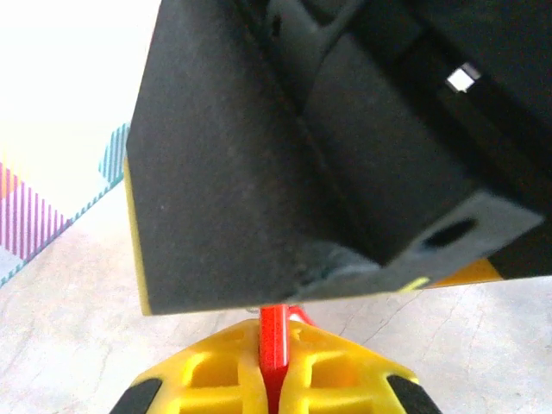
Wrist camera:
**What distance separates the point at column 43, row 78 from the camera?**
Approximately 478 mm.

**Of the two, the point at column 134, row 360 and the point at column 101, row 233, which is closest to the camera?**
The point at column 134, row 360.

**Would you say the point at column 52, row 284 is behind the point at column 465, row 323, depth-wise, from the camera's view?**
Yep.

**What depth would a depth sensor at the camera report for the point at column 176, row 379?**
Approximately 62 mm.

